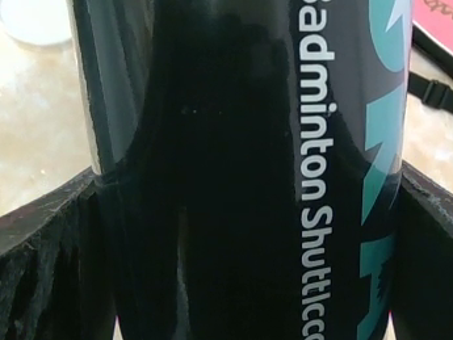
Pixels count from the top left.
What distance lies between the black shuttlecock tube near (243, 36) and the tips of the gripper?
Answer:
About 0.078 m
